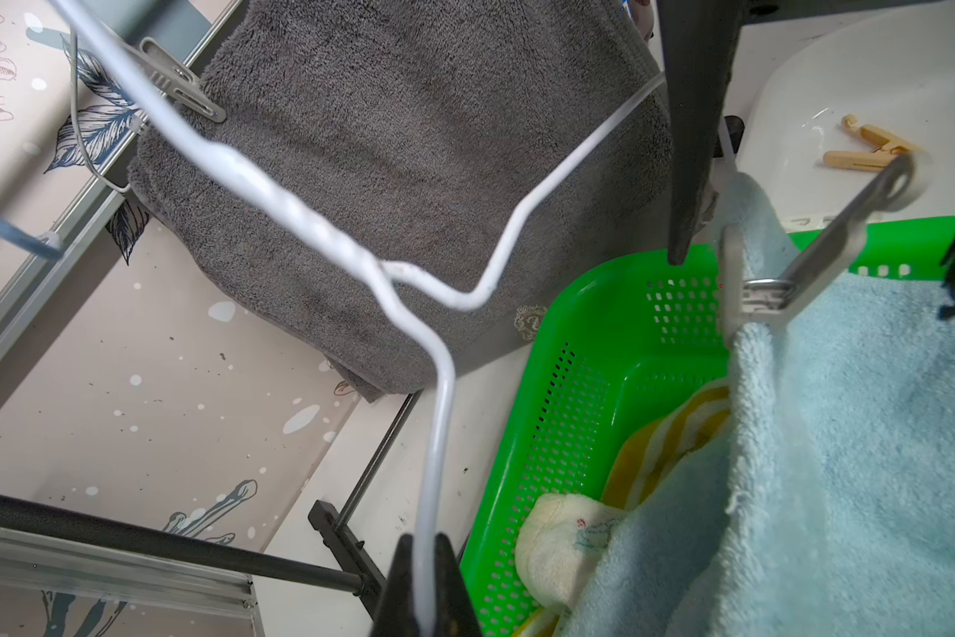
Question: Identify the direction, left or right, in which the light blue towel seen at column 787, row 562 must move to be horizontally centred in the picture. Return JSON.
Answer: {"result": "left"}

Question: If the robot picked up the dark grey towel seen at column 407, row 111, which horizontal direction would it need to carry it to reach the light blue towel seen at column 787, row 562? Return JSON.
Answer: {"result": "right"}

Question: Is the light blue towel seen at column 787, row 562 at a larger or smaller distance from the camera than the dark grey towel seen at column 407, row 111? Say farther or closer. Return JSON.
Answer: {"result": "closer"}

